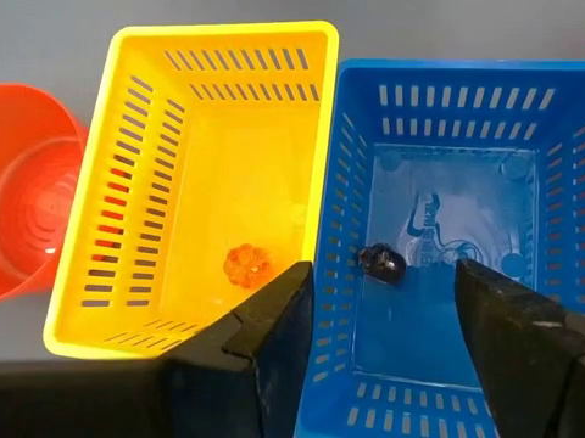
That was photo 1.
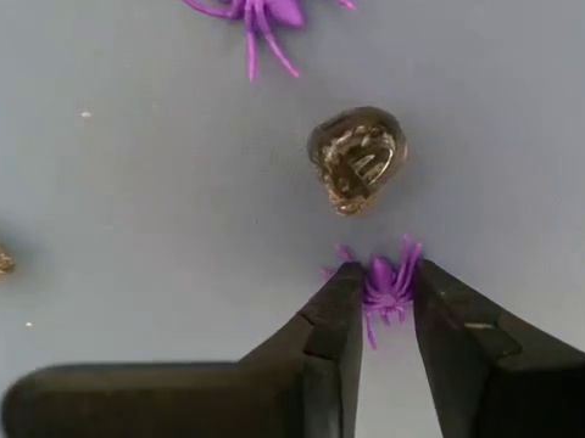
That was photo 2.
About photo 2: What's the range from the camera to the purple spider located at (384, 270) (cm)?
10.0 centimeters
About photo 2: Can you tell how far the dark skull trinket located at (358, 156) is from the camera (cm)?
8.4 centimeters
